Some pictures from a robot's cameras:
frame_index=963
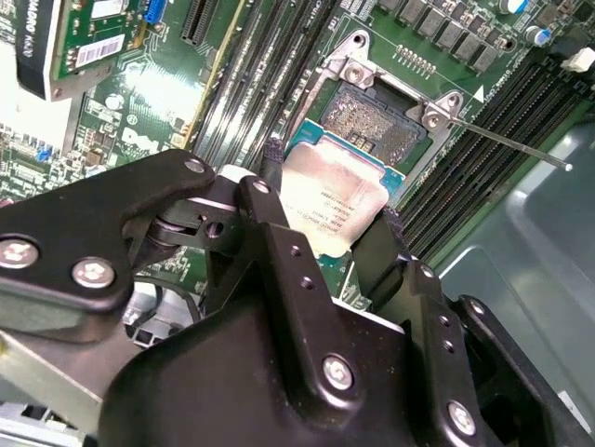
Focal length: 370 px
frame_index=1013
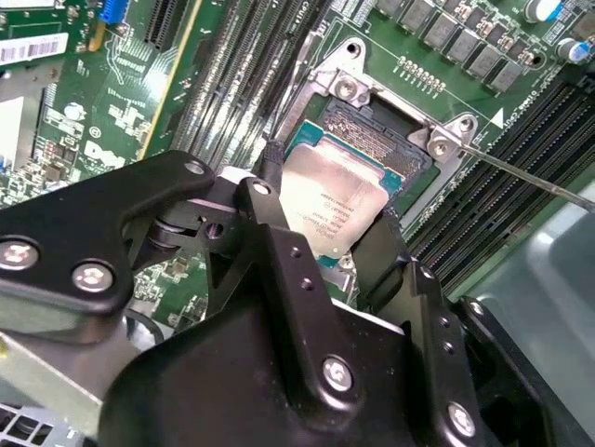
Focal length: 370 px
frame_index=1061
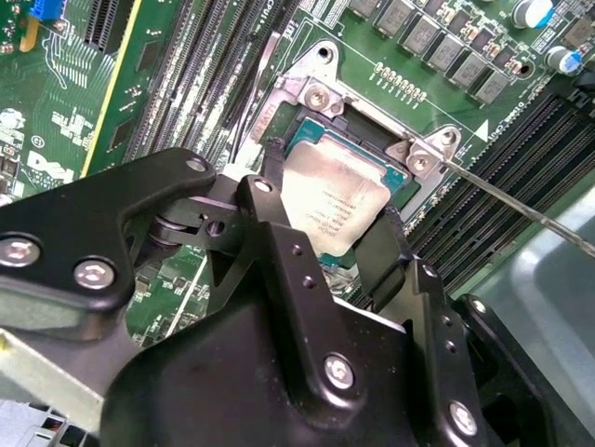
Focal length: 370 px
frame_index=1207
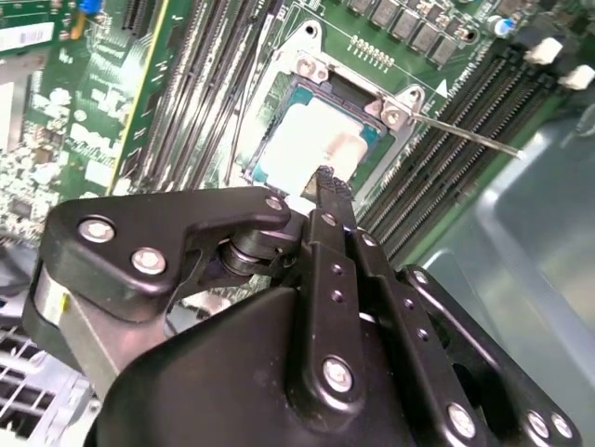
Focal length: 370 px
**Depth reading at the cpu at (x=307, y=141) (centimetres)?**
17.8 centimetres

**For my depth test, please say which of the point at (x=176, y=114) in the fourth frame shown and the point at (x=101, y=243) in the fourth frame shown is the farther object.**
the point at (x=176, y=114) in the fourth frame shown

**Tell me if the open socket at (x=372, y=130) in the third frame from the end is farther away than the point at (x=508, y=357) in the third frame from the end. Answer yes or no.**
yes

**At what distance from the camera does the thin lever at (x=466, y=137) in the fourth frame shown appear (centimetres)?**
18.1 centimetres

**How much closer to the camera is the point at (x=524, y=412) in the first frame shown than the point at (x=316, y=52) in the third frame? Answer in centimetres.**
4.0 centimetres

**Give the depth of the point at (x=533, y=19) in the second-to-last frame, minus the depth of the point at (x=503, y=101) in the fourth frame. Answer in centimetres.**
-5.9 centimetres

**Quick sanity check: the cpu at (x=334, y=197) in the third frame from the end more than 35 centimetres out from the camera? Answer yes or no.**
no

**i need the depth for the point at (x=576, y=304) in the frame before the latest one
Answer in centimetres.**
13.5 centimetres

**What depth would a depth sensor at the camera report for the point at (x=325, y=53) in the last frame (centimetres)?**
16.3 centimetres

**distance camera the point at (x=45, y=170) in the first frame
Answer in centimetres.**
20.8 centimetres

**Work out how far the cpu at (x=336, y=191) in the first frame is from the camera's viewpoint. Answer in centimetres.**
14.2 centimetres

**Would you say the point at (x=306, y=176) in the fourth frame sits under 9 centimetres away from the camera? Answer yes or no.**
no

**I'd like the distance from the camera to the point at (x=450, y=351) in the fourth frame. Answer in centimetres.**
10.4 centimetres

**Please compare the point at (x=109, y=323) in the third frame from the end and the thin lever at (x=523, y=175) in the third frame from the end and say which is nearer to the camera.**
the point at (x=109, y=323) in the third frame from the end

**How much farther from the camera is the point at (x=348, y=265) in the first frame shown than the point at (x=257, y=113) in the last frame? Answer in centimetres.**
6.4 centimetres

